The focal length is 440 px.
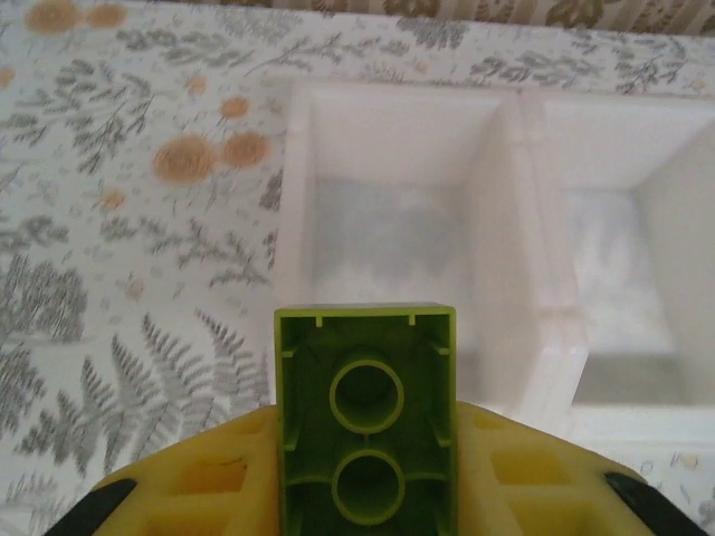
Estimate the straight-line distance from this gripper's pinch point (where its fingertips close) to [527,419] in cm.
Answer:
13.0

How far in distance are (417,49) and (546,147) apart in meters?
0.18

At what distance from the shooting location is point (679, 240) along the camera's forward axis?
25.8cm

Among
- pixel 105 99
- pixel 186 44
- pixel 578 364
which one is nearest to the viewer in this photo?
pixel 578 364

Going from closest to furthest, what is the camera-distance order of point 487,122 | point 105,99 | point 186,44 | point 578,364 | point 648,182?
point 578,364 → point 487,122 → point 648,182 → point 105,99 → point 186,44

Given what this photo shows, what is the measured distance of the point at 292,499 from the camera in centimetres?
7.7

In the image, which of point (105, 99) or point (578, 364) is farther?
point (105, 99)

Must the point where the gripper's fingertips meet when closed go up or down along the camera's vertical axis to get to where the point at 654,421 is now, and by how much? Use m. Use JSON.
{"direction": "down", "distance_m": 0.037}

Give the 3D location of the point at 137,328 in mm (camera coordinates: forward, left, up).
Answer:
(250, 129, -35)

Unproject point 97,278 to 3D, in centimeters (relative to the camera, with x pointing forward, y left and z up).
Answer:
(26.1, 15.9, -0.6)

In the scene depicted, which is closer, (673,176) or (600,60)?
(673,176)

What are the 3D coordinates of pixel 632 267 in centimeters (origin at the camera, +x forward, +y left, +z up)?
(27.9, -17.5, 0.1)

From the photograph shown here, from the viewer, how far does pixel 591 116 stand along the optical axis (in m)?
0.23

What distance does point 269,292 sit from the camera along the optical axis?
0.26m

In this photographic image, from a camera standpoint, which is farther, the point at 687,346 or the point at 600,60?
the point at 600,60

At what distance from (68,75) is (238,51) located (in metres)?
0.13

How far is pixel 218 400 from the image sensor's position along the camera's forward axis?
237 millimetres

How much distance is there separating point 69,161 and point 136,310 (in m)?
0.12

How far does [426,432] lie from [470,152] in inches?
8.16

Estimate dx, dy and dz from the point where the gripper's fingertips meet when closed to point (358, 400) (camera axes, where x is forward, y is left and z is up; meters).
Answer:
(-0.004, 0.002, 0.007)

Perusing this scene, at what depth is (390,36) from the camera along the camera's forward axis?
1.157 ft

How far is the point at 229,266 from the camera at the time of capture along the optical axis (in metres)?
0.27

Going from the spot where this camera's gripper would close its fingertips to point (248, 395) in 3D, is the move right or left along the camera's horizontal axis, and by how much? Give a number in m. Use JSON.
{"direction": "left", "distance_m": 0.064}

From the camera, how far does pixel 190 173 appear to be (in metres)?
0.29

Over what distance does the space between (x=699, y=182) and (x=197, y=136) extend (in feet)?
1.04

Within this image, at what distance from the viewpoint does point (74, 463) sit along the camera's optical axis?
22.2 centimetres

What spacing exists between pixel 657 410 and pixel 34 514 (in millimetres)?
305
